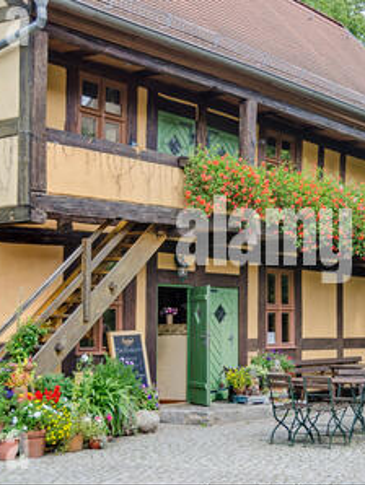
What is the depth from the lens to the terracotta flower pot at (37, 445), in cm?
882.0
